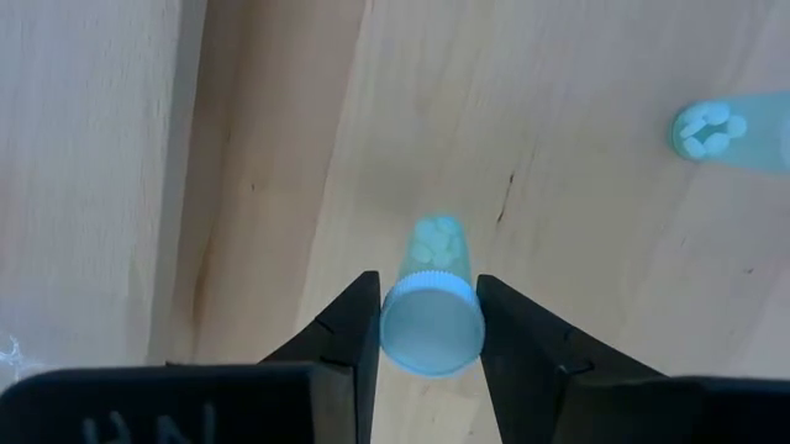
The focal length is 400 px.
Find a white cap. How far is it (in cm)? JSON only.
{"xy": [432, 326], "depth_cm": 9.3}
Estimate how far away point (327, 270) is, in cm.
18.3
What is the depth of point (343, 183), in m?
0.17
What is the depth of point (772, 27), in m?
0.14
